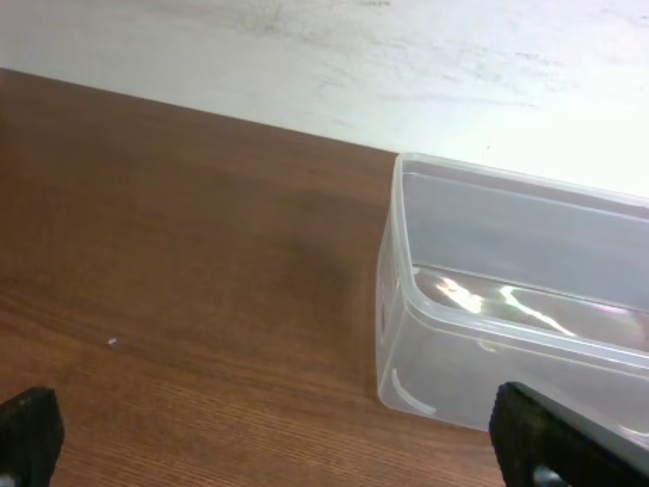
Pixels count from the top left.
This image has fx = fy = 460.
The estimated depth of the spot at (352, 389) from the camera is 295 mm.
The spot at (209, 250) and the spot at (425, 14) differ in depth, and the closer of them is the spot at (209, 250).
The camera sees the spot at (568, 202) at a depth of 373 mm.
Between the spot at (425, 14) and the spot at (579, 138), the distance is 241 mm.
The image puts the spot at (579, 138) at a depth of 584 mm.
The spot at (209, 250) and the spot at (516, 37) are 423 mm apart.
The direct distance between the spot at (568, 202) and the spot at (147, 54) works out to 538 mm.
